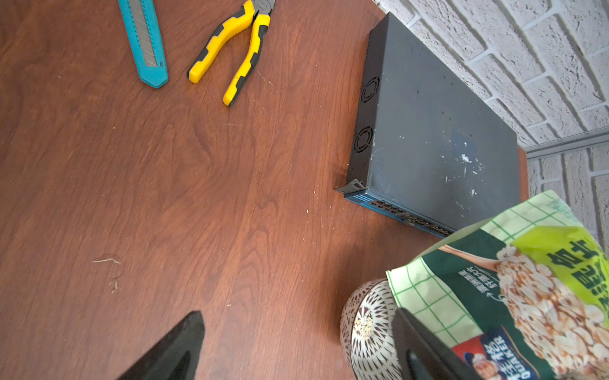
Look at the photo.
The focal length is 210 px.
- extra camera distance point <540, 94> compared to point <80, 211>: 331 mm
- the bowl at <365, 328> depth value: 223 mm
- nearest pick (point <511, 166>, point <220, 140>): point <220, 140>
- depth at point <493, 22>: 407 mm
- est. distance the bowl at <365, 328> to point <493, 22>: 565 mm
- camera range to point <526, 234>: 196 mm
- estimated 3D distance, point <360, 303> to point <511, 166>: 490 mm
